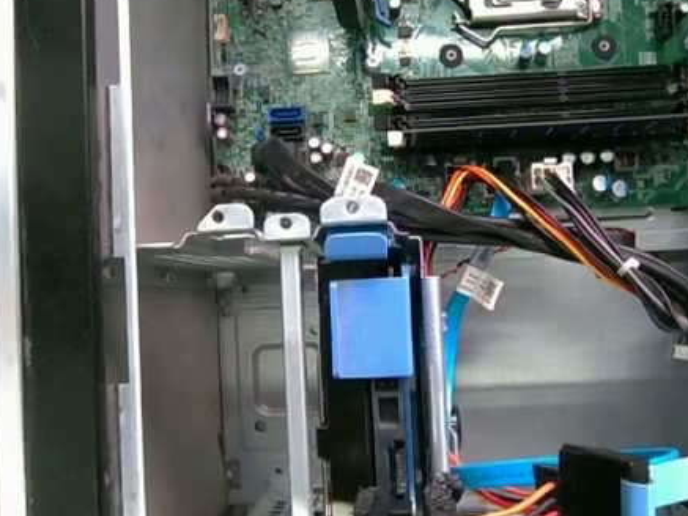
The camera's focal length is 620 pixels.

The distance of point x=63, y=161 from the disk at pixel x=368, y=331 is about 8.7 centimeters.
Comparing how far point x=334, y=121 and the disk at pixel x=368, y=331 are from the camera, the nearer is the disk at pixel x=368, y=331.
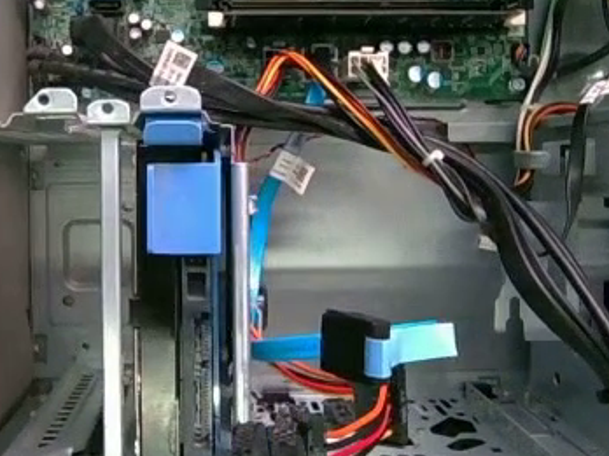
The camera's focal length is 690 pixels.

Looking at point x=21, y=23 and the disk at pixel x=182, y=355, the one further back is point x=21, y=23.
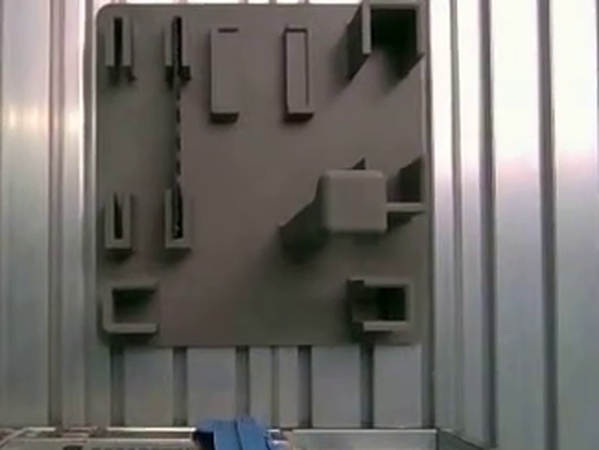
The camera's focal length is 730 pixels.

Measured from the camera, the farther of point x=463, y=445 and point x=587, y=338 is point x=587, y=338.
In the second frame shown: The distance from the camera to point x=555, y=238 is 27.6 centimeters.
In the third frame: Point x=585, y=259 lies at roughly 49.7 centimeters from the camera.
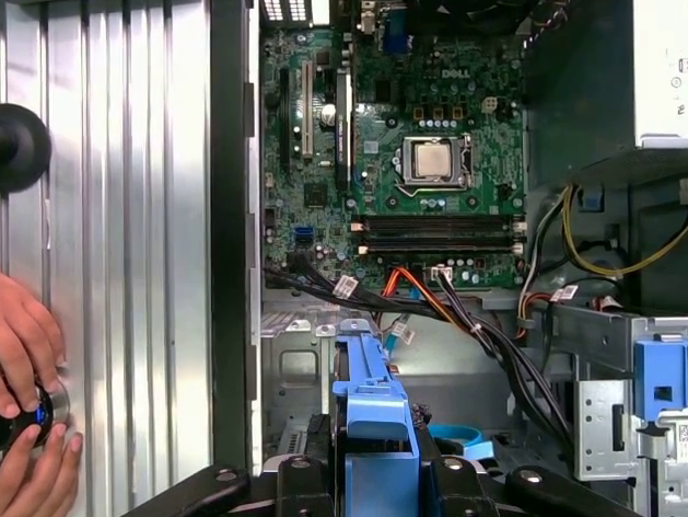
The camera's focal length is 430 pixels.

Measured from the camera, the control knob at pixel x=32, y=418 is 37.8 centimeters away.
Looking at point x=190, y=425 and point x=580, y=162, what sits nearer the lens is point x=580, y=162.
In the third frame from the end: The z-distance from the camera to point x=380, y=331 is 14.9 centimeters.
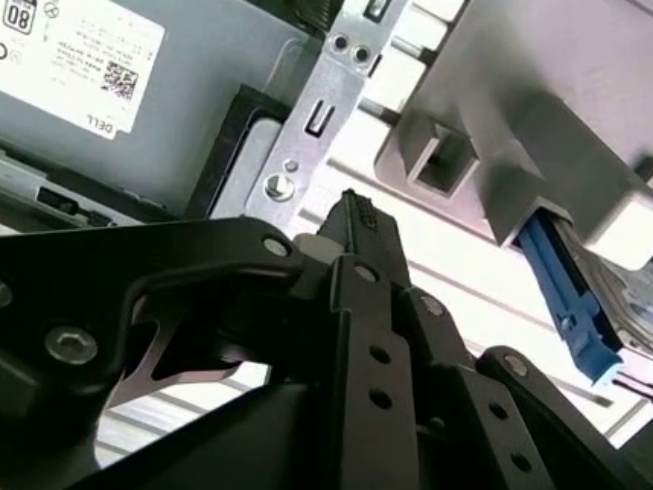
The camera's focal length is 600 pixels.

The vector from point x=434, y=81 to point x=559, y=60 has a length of 6.8 centimeters.
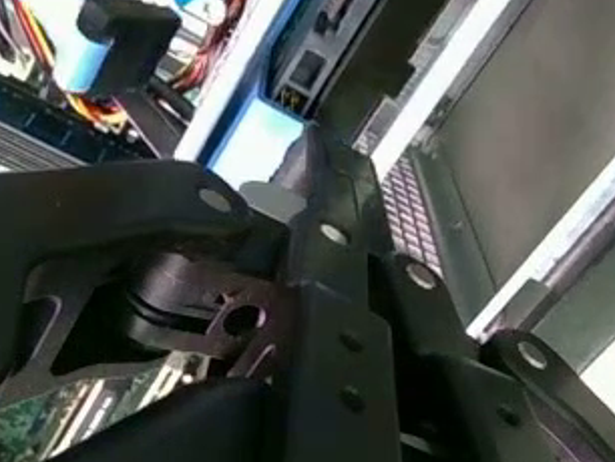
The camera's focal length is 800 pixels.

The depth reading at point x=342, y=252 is 12.0 centimeters.
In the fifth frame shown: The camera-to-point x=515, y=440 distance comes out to 8.7 centimeters.
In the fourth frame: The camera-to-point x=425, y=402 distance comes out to 42.0 centimeters.
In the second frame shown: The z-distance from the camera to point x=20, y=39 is 30.7 centimeters.
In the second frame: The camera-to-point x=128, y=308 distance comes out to 20.3 centimeters.
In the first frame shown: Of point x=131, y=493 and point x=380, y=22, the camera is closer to point x=131, y=493.
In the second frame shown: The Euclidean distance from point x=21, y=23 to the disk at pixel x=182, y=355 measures 19.4 centimeters.
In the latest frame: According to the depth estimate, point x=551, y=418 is 11.3 centimeters from the camera.
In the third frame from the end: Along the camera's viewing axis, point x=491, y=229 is 40.1 centimeters out.
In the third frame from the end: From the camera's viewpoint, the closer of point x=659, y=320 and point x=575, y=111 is point x=659, y=320.
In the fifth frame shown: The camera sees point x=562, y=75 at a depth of 33.8 centimeters.
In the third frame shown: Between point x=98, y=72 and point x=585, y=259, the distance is 33.4 centimeters.
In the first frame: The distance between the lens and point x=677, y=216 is 30.1 centimeters.
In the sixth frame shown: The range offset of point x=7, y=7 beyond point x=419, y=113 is 7.2 centimeters.
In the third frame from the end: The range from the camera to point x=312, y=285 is 34.7 centimeters.
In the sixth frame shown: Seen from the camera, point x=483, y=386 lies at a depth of 9.9 centimeters.
